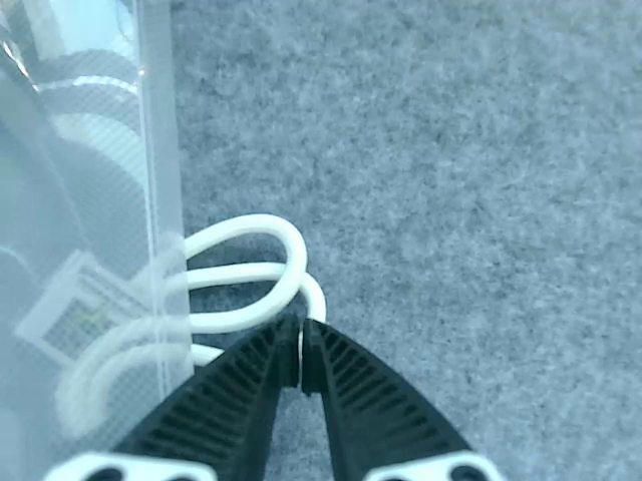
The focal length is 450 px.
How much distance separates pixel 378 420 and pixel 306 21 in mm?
127

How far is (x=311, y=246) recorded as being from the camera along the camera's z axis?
5.55 inches

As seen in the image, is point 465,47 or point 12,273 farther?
point 465,47

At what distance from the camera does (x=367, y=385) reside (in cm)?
9.5

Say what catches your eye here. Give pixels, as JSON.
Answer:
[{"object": "cord", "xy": [256, 223]}]

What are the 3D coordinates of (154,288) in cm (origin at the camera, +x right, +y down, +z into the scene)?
(-5.0, 1.3, 12.7)

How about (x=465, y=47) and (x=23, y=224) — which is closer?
(x=23, y=224)

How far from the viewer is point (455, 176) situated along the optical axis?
0.15m

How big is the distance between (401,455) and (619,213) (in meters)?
0.12

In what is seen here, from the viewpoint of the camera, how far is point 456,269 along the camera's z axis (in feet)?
0.47

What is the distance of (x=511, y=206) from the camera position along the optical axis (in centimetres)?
14.7

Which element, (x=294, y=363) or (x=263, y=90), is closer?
(x=294, y=363)

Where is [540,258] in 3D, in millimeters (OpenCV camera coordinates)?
(66, 5, 145)

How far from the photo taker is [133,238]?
128mm

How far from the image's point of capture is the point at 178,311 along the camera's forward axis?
4.96 inches

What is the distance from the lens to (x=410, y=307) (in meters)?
0.14

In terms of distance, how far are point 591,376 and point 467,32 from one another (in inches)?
4.69

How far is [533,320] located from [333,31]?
4.49 inches
